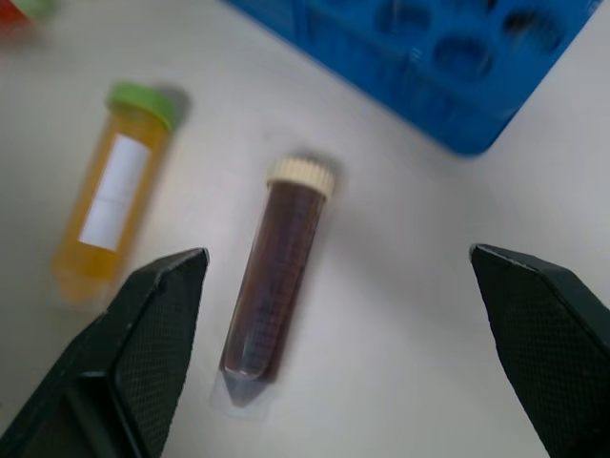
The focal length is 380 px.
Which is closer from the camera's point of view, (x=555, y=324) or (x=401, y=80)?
(x=555, y=324)

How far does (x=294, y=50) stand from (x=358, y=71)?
0.05 meters

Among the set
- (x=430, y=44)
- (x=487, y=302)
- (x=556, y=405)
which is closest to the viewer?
(x=556, y=405)

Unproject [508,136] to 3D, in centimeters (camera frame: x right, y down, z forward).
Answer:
(11.7, -5.1, 21.0)

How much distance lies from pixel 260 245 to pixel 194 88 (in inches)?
4.51

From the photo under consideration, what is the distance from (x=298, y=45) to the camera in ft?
0.75

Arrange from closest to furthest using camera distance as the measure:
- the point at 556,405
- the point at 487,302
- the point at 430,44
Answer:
the point at 556,405, the point at 487,302, the point at 430,44

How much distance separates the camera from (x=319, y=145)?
8.50 inches

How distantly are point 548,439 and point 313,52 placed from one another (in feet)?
0.71

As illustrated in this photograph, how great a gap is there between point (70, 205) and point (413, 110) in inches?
7.84

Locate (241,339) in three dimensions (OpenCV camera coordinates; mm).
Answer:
(-26, 49, 167)

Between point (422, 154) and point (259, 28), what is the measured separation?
0.430 ft

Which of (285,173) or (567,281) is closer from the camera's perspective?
(567,281)

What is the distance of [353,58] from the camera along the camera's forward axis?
209mm

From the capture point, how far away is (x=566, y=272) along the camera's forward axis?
7.1 centimetres

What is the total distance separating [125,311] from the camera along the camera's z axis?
6.4 centimetres

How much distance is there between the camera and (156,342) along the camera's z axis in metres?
0.07

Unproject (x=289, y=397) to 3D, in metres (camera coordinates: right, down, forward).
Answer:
(-0.005, 0.082, 0.181)

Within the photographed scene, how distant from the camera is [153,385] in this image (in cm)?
6.7

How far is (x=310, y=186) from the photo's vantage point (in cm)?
18.3

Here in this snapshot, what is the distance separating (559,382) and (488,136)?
0.498 ft

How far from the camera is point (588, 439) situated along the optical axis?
6.1 centimetres
